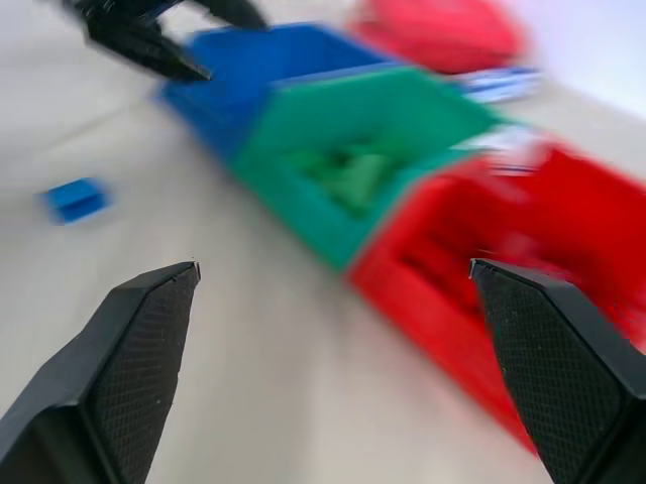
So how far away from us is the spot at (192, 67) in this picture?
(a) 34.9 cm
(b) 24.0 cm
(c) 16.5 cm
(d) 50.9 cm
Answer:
b
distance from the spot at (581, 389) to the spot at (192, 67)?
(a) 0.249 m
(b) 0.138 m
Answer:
a
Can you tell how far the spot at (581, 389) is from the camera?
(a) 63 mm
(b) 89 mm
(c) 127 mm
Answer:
a
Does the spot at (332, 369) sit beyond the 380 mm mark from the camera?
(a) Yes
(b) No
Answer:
b
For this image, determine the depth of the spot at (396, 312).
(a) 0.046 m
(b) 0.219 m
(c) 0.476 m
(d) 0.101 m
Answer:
b
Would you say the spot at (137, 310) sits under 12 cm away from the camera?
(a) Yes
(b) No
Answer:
a
